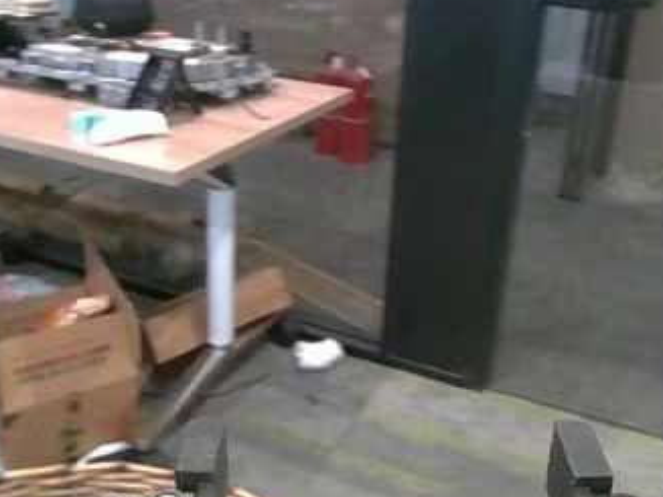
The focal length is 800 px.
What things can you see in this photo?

A wooden-topped table with items on it, a cardboard box, red fire extinguishers, glass panels, a dark post, a white item on the floor and part of a wicker basket.

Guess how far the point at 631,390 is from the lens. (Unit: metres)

1.46 meters

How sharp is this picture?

It is somewhat blurry and low in detail.

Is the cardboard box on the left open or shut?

Open

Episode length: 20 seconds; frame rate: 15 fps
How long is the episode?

20 seconds

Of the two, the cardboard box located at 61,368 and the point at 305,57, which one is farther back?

the point at 305,57

